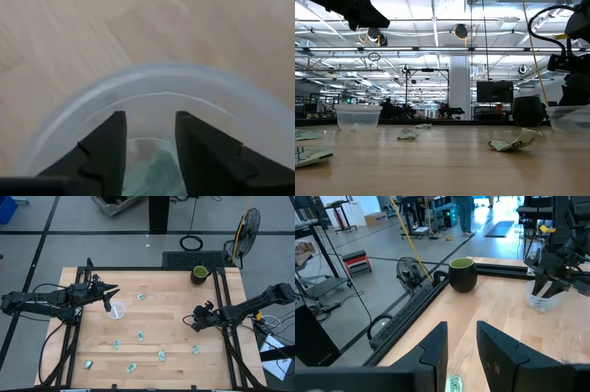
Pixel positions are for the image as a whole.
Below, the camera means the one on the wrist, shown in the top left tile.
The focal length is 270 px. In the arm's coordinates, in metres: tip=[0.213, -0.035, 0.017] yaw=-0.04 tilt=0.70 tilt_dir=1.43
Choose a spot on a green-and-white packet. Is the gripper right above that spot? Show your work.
Green-and-white packet: at (149, 183)
Spot straight below the gripper: (138, 132)
Offset right in the image ≈ 0.005 m
Offset up in the image ≈ -0.025 m
Image right, in the arm's axes = (cos(yaw), sin(yaw)) = (cos(-0.04), sin(-0.04)) = (0.999, -0.040)
Image up, in the arm's axes = (-sin(yaw), cos(yaw)) = (0.040, 0.999)
Move = offset right * image right + offset up * image up = 0.005 * (0.999, -0.040) + (-0.025) * (0.040, 0.999) = (0.004, -0.025) m
New position = tip + move = (0.213, -0.035) + (0.004, -0.025) = (0.217, -0.060) m
Length of the move = sqrt(0.004^2 + (-0.025)^2) = 0.025 m
Lined up (within 0.02 m)? 0.025 >= 0.02, so no
